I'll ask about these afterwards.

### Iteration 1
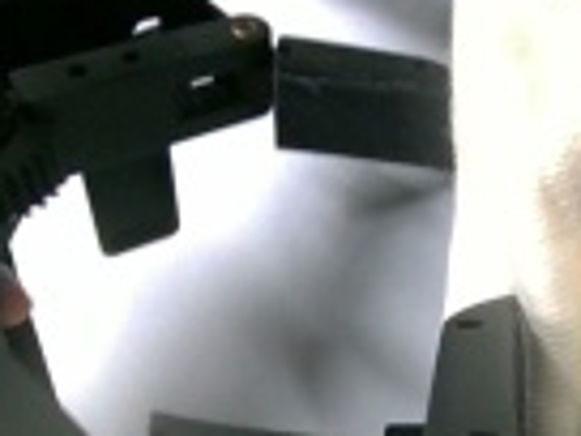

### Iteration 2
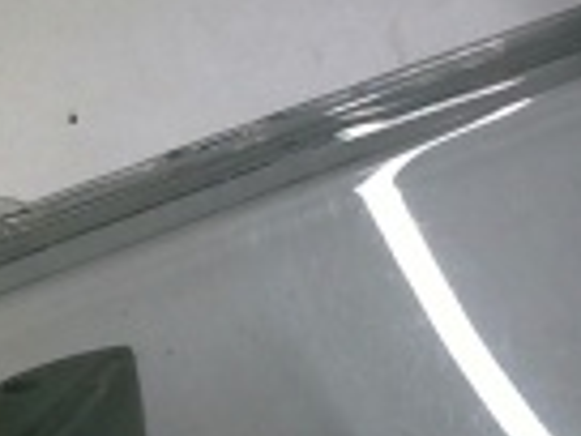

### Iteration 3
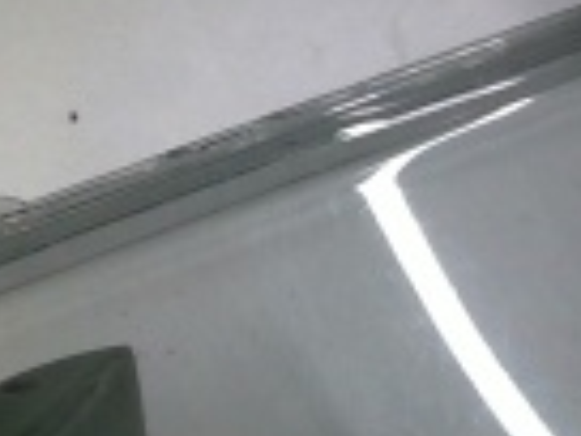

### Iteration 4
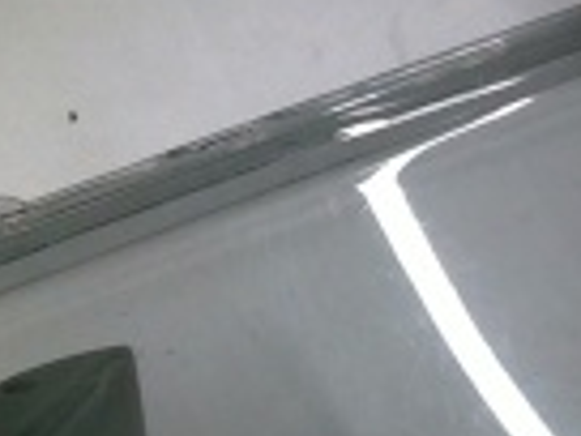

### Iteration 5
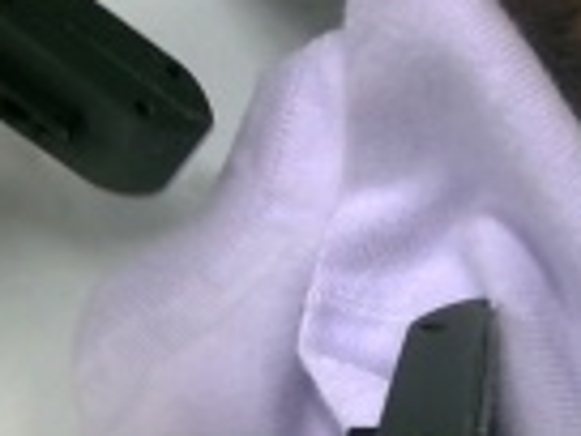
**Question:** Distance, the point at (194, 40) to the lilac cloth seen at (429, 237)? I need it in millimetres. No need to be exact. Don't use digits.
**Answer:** One hundred thirty-six millimetres.

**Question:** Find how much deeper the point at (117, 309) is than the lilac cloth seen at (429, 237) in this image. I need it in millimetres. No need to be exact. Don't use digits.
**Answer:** Forty-five millimetres.

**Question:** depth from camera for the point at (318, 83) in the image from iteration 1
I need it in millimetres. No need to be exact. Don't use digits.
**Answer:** One hundred ninety-one millimetres.

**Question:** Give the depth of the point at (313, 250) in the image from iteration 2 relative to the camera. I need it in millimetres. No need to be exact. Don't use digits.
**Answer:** One hundred twenty-three millimetres.

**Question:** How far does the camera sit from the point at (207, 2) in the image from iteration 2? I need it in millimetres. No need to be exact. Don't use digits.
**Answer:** One hundred fifty-three millimetres.

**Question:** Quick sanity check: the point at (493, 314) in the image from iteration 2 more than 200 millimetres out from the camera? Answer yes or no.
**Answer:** No.

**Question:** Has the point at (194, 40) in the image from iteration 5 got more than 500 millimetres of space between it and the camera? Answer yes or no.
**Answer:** No.

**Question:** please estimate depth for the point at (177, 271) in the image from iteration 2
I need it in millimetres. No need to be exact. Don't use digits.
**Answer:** One hundred twenty-six millimetres.

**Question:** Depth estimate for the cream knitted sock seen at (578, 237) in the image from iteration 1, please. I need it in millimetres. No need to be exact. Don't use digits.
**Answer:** Eighty-five millimetres.

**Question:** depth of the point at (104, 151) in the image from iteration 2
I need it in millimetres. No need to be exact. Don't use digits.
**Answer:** One hundred forty-one millimetres.

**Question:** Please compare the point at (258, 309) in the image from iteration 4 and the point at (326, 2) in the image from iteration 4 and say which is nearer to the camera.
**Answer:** The point at (258, 309) in the image from iteration 4.

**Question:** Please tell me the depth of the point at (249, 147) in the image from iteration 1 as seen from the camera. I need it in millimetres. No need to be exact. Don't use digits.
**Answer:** Two hundred ninety-seven millimetres.

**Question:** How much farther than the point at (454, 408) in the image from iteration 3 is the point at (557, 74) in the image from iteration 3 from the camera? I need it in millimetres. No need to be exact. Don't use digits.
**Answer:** Twenty-four millimetres.

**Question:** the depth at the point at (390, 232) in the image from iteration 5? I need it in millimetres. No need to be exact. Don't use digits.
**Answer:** One hundred twenty-one millimetres.

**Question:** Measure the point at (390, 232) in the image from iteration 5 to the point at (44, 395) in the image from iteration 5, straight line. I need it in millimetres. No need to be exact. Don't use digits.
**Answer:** Ninety-four millimetres.

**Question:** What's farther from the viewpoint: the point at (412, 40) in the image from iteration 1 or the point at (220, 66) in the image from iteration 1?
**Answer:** The point at (412, 40) in the image from iteration 1.

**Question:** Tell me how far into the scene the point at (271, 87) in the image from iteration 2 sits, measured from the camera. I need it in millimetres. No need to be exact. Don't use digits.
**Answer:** One hundred forty-one millimetres.

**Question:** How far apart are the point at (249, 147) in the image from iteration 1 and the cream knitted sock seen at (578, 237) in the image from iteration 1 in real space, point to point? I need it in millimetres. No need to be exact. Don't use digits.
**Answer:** Two hundred seventeen millimetres.

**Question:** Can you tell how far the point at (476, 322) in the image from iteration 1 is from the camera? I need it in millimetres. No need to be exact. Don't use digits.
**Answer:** Eighty-seven millimetres.

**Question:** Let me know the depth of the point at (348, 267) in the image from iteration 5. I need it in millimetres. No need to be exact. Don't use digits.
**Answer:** One hundred twenty-four millimetres.

